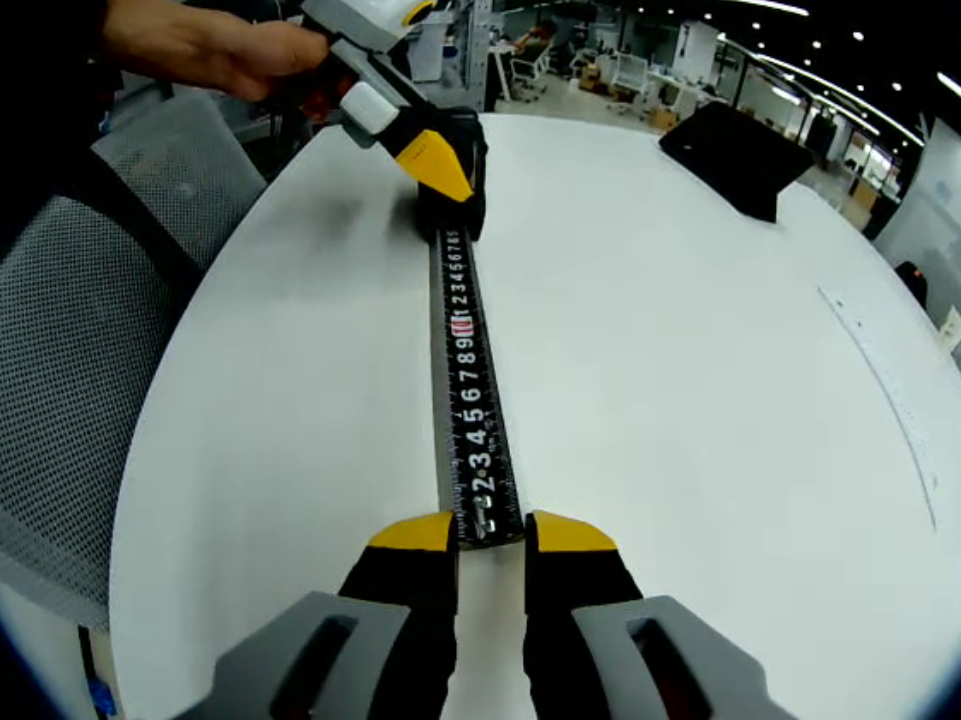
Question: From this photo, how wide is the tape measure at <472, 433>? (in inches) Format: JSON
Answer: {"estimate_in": 1.1}

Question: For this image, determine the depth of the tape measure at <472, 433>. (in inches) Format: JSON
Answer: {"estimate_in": 5.5}

